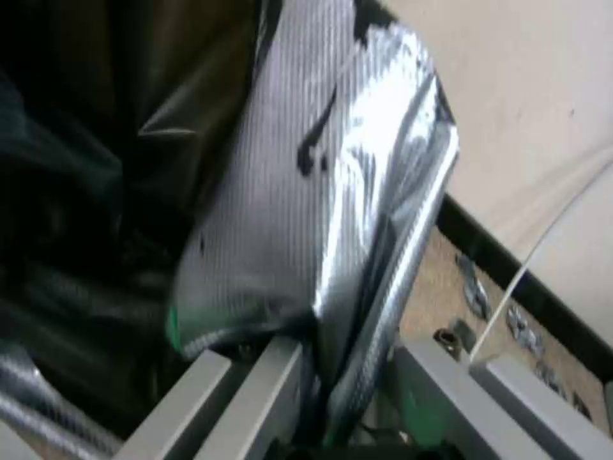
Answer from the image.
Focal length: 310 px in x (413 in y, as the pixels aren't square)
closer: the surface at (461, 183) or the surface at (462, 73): The surface at (462, 73).
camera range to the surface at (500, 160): 0.50 m.
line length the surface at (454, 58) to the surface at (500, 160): 0.15 m.
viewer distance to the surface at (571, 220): 0.50 m.
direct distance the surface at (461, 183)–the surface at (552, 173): 0.13 m.
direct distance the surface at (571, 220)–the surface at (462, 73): 0.26 m.
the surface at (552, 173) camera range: 0.47 m.
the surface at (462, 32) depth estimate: 0.43 m.
